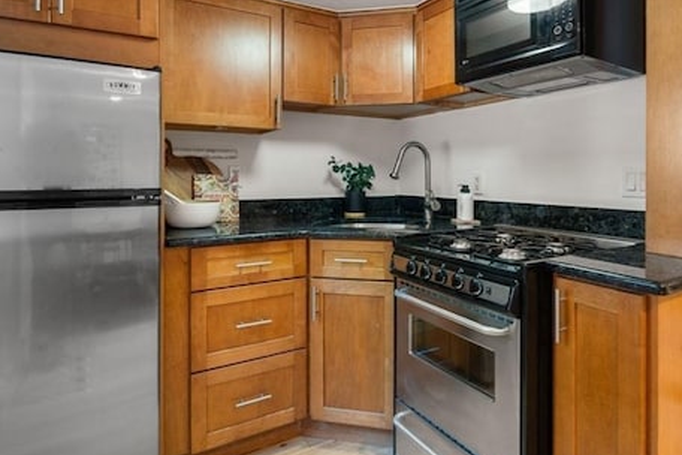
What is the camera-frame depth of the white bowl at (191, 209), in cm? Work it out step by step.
Edge pixels: (162, 201), (220, 214)
True size across the line of sight ≈ 27.9 cm
Size in the image = √((220 - 162)² + (214 - 201)²) = 59 px
Focal length ≈ 450 px
Depth = focal length · true size / size in the image = 450 · 27.9 / 59 = 212.8 cm
